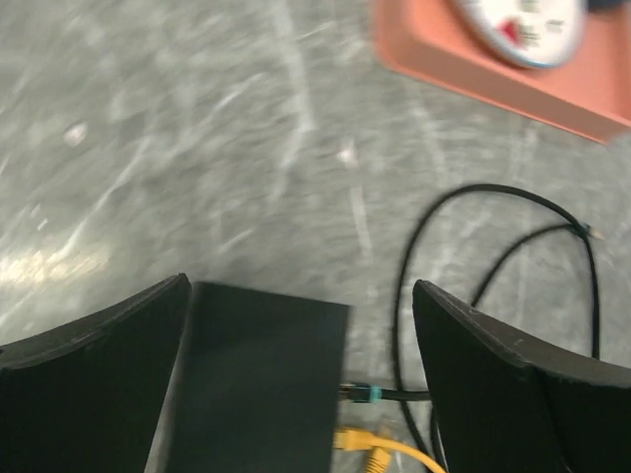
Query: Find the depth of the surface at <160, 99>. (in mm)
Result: 240 mm
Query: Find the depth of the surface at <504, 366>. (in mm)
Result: 76 mm
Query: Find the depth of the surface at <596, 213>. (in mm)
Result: 448 mm
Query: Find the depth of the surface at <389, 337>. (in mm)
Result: 297 mm
